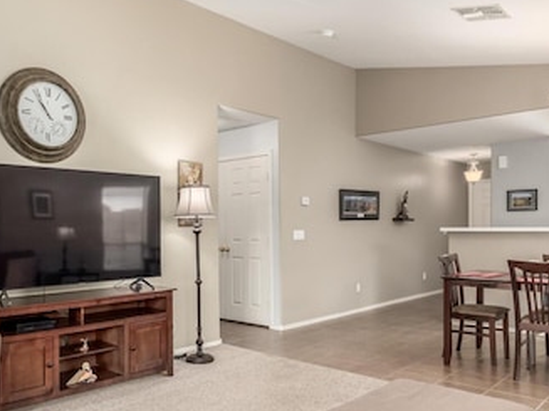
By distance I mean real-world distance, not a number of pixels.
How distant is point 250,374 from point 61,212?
1.93m

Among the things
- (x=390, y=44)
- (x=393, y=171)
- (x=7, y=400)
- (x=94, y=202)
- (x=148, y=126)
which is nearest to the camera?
(x=7, y=400)

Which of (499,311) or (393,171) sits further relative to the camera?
(393,171)

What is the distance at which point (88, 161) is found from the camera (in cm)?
402

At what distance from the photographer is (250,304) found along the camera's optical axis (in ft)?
20.4

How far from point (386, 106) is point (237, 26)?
7.98 feet

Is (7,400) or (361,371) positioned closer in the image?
(7,400)

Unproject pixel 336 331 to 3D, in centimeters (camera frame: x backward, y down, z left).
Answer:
(-588, 141, -67)

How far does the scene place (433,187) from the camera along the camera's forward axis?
9381 mm

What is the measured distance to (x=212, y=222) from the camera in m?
5.03

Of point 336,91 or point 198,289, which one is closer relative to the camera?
point 198,289

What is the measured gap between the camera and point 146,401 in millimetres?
3356

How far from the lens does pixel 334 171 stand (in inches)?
268

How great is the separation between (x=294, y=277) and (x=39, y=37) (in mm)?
3694

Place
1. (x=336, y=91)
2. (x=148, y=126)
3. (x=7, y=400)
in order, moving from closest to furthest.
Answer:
1. (x=7, y=400)
2. (x=148, y=126)
3. (x=336, y=91)

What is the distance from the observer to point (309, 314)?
6314 mm

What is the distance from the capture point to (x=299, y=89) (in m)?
6.24

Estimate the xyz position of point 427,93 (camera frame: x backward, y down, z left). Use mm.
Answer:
(-6713, -1349, -1812)

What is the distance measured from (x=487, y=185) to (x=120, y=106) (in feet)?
27.4

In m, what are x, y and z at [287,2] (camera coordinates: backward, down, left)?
(-4.77, -1.79, -0.09)

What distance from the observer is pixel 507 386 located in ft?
12.9

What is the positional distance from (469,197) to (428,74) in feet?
15.3

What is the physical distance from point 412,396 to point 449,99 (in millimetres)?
5056
